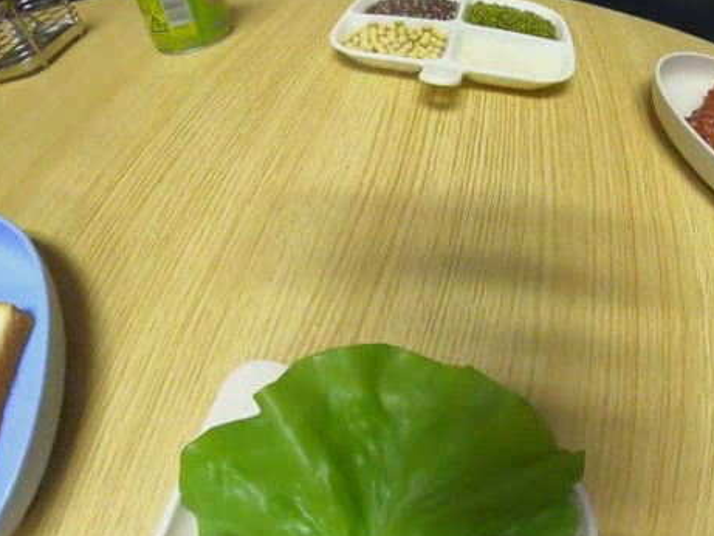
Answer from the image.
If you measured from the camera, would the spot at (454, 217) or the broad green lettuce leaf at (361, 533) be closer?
The broad green lettuce leaf at (361, 533).
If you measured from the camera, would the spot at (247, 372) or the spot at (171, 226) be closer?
The spot at (247, 372).
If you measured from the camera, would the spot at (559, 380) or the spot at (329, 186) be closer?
The spot at (559, 380).
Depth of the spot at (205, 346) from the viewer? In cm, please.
19.6 cm.
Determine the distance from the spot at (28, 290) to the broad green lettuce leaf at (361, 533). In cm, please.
19.0 cm.
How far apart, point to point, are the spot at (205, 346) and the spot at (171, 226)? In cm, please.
8.0 cm.
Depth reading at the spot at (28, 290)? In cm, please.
20.1 cm.
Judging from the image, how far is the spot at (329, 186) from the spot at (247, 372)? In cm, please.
11.2 cm.
